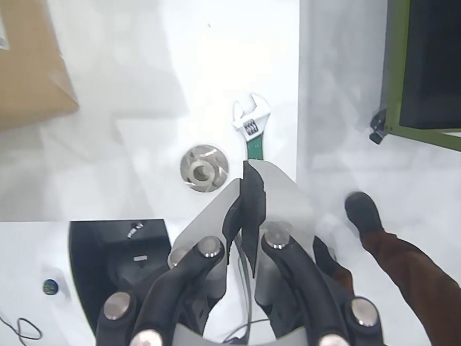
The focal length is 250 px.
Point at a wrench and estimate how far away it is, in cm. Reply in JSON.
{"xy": [249, 123], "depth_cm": 26.8}
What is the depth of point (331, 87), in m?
0.83
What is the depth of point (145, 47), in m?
0.26
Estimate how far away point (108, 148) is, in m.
0.29
